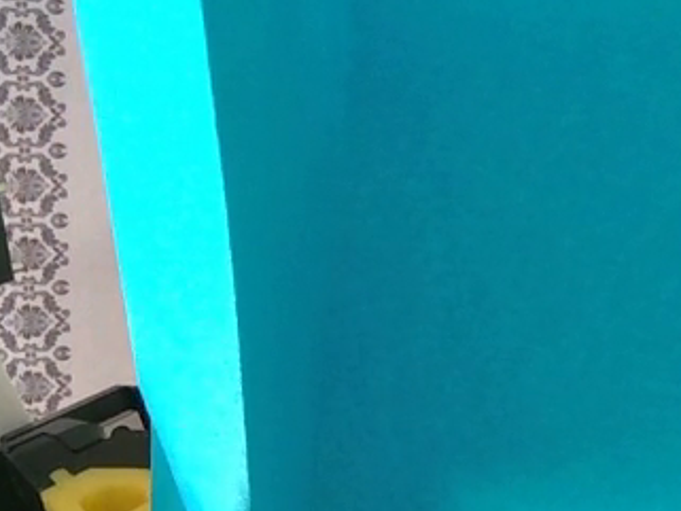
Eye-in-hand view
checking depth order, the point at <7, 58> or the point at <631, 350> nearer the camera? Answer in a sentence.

The point at <631, 350> is closest.

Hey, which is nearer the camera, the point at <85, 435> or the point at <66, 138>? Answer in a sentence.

The point at <85, 435> is closest.

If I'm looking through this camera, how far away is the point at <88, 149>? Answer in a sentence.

It's 715 mm away.

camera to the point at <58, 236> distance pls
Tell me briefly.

Approximately 711 mm.

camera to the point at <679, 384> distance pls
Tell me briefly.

160 mm from the camera.

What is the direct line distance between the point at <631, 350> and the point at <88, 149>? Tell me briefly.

626 mm

